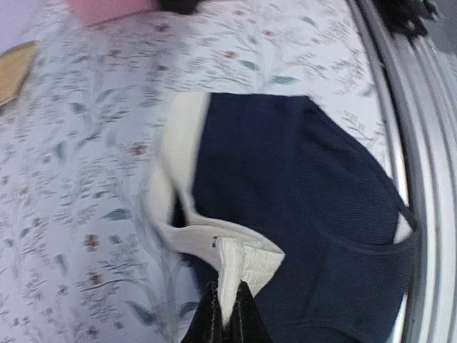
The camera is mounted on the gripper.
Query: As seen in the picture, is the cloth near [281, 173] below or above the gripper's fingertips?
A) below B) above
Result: B
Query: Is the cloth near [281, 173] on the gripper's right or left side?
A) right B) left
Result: A
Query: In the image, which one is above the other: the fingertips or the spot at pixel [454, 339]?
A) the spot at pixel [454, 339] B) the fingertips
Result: B
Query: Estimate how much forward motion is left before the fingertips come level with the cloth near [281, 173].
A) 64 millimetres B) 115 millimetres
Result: B
